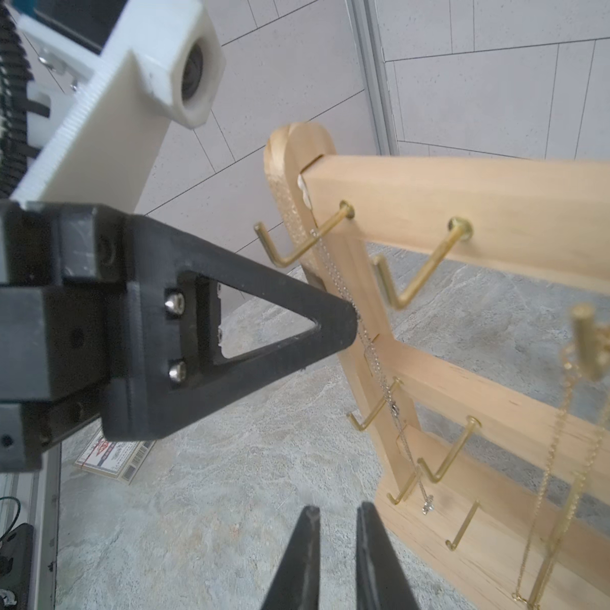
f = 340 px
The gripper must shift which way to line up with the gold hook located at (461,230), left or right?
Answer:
Right.
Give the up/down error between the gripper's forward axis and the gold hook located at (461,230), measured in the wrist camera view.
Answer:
Up by 0.069 meters.
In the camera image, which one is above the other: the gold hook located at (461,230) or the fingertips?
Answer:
The gold hook located at (461,230).
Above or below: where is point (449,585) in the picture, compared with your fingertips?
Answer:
Below.
